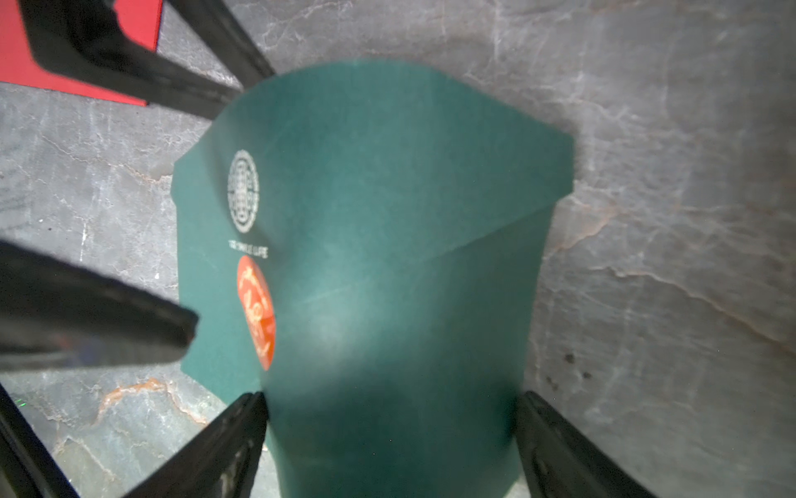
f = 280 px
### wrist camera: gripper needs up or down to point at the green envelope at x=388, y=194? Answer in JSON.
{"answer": "up"}

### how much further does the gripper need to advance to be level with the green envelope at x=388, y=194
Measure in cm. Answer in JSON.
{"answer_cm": 0.6}

